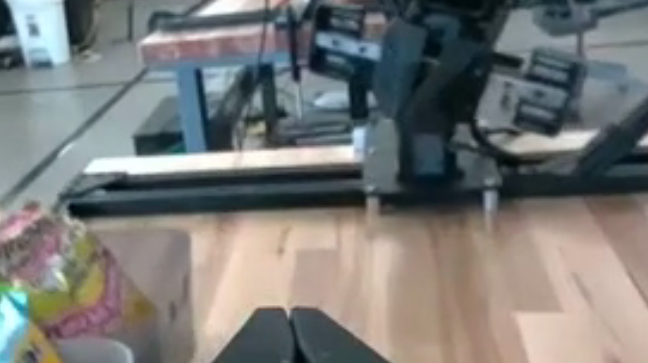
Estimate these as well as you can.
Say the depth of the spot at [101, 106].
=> Approximately 174.3in.
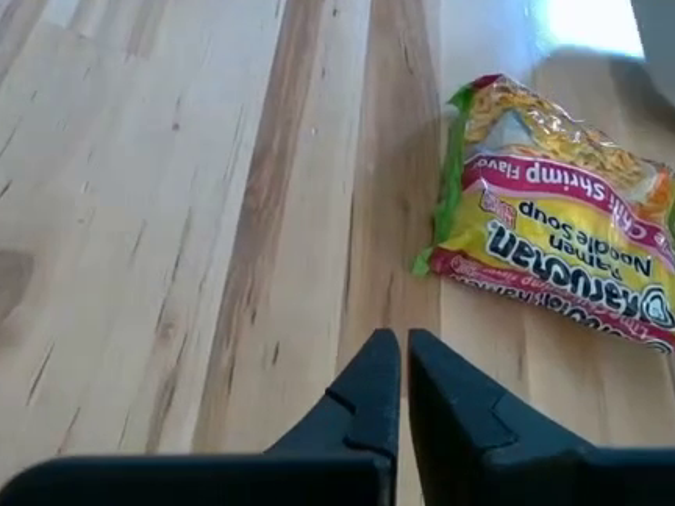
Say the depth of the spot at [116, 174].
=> Approximately 7.1in.
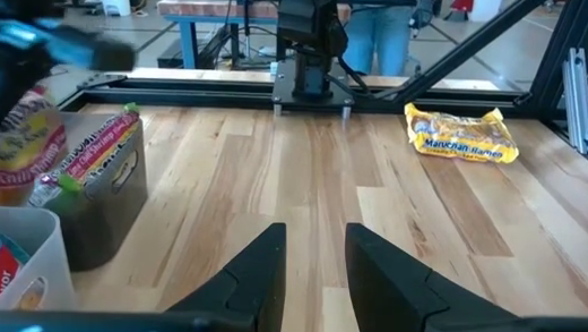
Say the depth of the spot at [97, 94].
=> Approximately 23.1in.
